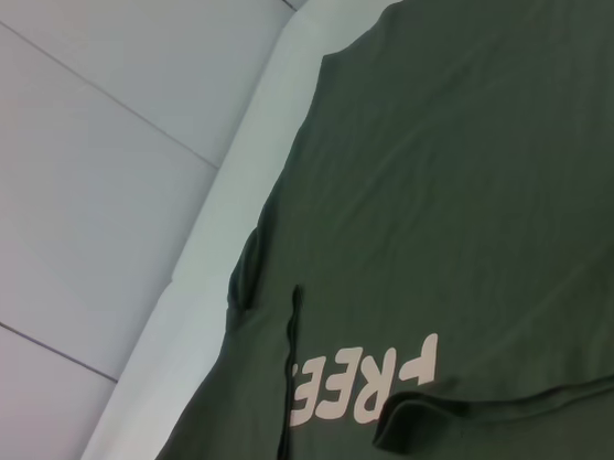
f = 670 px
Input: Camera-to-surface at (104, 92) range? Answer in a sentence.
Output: Looking through the camera, the surface at (104, 92) is about 106 cm away.
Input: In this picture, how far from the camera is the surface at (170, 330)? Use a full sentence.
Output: The camera's distance to the surface at (170, 330) comes out to 87 cm.
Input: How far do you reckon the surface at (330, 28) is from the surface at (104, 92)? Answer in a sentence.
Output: The direct distance between the surface at (330, 28) and the surface at (104, 92) works out to 37 cm.
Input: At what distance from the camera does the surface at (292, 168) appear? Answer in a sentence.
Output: From the lens, the surface at (292, 168) is about 80 cm away.
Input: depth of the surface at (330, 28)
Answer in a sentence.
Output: In camera coordinates, the surface at (330, 28) has a depth of 102 cm.
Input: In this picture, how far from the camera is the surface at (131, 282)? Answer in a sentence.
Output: The z-distance from the camera to the surface at (131, 282) is 101 cm.
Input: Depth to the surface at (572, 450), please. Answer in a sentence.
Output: The image puts the surface at (572, 450) at a depth of 29 cm.
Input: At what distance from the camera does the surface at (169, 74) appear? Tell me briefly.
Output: The scene depth at the surface at (169, 74) is 113 cm.
